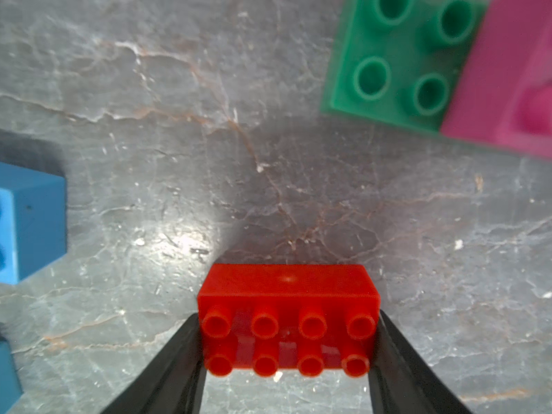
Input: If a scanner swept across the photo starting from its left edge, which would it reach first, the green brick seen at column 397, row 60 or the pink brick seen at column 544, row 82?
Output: the green brick
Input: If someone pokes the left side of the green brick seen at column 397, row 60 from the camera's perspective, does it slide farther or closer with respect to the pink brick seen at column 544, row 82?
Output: closer
